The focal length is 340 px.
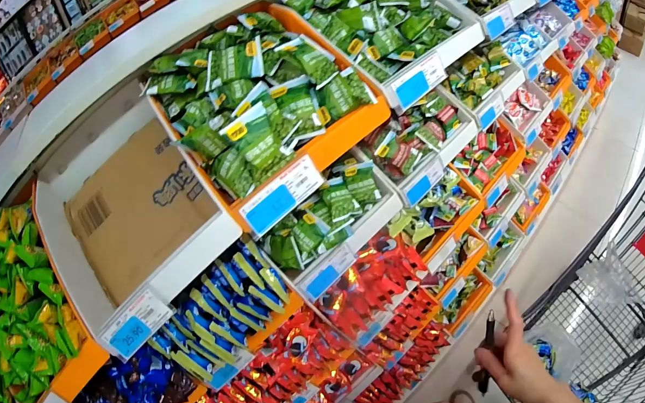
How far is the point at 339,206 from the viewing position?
494 mm

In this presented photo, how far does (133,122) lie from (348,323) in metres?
0.49

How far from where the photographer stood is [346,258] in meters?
0.49

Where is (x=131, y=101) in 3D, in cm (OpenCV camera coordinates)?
(-27.7, -12.9, 40.2)

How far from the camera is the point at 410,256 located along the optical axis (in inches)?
24.38

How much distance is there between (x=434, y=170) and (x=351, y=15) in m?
0.29

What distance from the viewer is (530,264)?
1426 mm

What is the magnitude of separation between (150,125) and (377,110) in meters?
0.32

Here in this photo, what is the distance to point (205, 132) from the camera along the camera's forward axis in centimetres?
30.9

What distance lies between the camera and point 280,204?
0.34 metres

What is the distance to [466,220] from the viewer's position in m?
0.70

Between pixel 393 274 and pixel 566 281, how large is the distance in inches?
28.52

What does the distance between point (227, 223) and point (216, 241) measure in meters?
0.02

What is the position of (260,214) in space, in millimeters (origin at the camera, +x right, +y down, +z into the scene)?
(-64, 14, 337)

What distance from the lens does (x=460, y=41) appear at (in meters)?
0.40

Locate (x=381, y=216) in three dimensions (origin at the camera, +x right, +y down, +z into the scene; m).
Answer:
(0.090, 0.023, 0.512)

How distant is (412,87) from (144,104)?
0.37 metres

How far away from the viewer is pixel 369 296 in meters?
0.60
